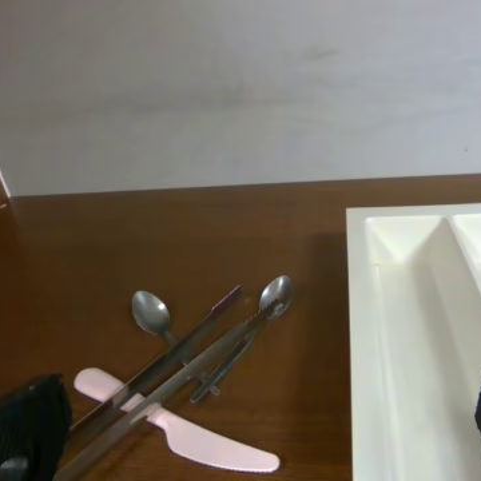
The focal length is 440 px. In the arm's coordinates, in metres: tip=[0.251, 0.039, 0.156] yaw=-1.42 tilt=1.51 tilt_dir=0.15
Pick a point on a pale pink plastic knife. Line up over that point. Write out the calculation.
Pale pink plastic knife: at (187, 434)
Where the gripper would land: below the picture
Offset right in the picture: about -0.074 m
Offset up in the picture: about 0.113 m
Picture right, in the arm's axes = (cos(yaw), sin(yaw)) = (cos(-1.42), sin(-1.42)) = (0.150, -0.989)
Picture up, in the arm's axes = (-sin(yaw), cos(yaw)) = (0.989, 0.150)
Move = offset right * picture right + offset up * picture up = -0.074 * (0.150, -0.989) + 0.113 * (0.989, 0.150) = (0.101, 0.090) m
Goal = tip + move = (0.251, 0.039) + (0.101, 0.090) = (0.352, 0.129) m
Distance to move = sqrt(0.101^2 + 0.090^2) = 0.135 m
Lined up before the move (within 0.02 m)? 0.135 >= 0.02, so no
